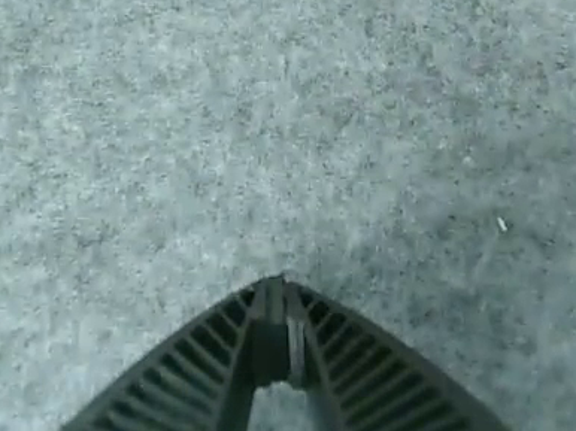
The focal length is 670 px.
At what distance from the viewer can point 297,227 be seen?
7.02 inches

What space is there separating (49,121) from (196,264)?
5.9 cm

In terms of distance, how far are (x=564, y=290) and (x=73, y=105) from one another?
142 millimetres

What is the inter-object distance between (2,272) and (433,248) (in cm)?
11.0

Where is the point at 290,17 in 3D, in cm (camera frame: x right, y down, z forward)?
(0.1, -6.0, 20.0)

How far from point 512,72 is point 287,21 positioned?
68 millimetres

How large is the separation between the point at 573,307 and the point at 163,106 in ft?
0.402

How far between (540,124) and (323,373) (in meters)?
0.117

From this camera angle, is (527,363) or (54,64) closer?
(527,363)

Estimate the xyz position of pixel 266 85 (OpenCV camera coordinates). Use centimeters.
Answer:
(-0.6, -3.7, 19.2)

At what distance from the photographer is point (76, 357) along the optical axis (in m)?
0.168

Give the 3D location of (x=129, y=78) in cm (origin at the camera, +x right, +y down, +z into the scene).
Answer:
(-4.5, -3.9, 19.3)

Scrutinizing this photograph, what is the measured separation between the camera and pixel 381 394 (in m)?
0.099

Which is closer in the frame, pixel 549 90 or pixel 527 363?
pixel 527 363

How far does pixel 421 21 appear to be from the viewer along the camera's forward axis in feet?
0.652

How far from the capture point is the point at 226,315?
118 mm

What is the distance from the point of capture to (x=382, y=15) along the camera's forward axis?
20.0 centimetres

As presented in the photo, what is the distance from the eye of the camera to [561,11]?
0.655ft

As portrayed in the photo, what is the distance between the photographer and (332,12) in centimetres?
20.0

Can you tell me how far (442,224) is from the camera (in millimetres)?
178
